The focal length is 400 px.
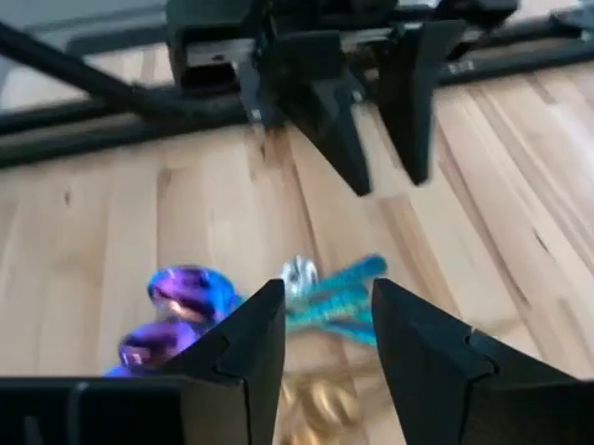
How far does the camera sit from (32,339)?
12.26 inches

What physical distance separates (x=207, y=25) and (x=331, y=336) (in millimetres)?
222

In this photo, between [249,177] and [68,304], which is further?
[249,177]

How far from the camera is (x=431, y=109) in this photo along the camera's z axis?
0.664 ft

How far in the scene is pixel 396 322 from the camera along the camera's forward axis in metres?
0.089

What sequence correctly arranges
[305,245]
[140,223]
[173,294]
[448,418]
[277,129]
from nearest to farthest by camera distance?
[448,418], [173,294], [305,245], [140,223], [277,129]

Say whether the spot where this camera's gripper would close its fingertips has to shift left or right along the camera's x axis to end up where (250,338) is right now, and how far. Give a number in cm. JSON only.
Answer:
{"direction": "left", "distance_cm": 1.9}

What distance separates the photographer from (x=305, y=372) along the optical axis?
285 millimetres

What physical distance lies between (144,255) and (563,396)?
34.7 centimetres

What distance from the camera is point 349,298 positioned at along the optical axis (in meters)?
0.306

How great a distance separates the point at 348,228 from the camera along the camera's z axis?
1.156 ft

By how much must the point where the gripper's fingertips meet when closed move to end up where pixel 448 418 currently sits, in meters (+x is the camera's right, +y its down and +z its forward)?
(0.015, 0.014, -0.042)

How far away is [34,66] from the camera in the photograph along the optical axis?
1.110 ft

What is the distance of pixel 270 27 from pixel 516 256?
26.8 cm

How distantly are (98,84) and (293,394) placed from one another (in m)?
0.317

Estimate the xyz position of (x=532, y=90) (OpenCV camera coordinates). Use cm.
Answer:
(26.0, -14.5, 44.0)

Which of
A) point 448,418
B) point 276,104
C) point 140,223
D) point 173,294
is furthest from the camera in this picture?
point 140,223

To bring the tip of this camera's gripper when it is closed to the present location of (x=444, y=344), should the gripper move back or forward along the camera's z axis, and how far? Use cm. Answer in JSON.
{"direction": "back", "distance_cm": 3.9}

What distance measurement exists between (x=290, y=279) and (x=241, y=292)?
0.133 feet

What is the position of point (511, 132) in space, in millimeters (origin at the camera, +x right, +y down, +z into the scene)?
(218, -91, 405)

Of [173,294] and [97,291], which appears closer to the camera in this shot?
[173,294]

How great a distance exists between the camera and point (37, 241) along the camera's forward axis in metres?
0.366

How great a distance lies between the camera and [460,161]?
1.274 feet

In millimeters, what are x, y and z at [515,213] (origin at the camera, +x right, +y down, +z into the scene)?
(192, -8, 351)

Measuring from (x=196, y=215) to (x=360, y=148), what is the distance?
8.68 inches

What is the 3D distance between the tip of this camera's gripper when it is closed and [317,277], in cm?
21.8

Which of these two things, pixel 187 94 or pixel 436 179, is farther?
pixel 187 94
